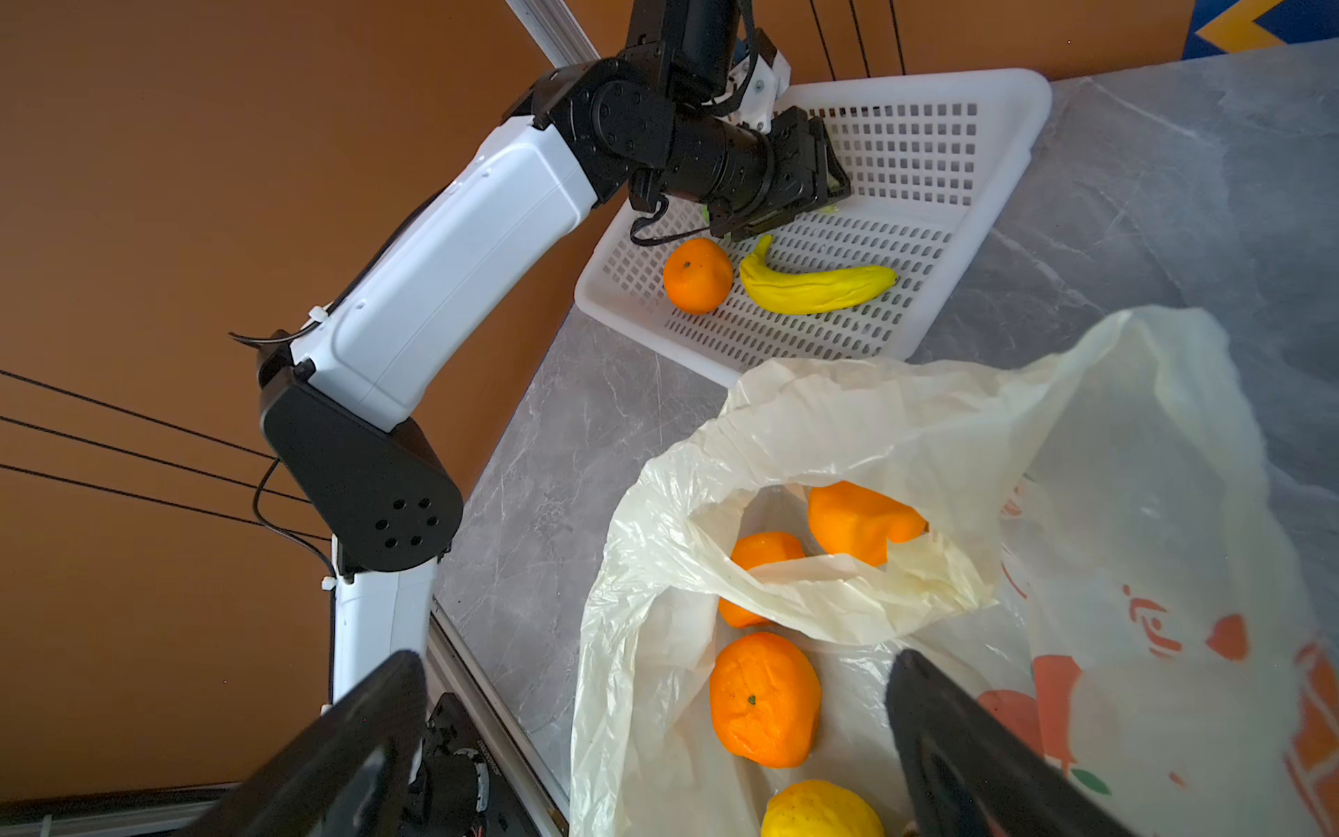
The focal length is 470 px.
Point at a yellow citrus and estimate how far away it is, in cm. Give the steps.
Position in the image: (823, 808)
Opposite edges: (767, 808), (872, 808)
Size in the image = 872 - 767 = 105 px
Physical size ≈ 5.7 cm
Distance = focal length * physical size / size in the image = 470 * 5.7 / 105 = 25.5 cm
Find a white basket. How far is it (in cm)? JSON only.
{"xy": [1015, 130], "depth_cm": 30.4}
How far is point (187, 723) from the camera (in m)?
0.559
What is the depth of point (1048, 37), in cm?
40.7
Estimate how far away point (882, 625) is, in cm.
21.0
